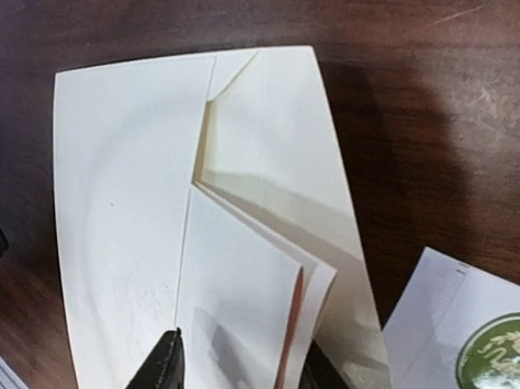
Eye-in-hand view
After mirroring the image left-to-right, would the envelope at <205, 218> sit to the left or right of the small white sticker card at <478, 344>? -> right
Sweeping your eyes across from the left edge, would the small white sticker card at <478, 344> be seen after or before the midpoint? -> after
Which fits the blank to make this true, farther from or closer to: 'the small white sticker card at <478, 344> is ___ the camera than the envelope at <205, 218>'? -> closer to
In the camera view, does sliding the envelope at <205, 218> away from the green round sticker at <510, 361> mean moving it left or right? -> left
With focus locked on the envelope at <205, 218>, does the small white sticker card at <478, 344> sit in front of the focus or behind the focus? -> in front of the focus
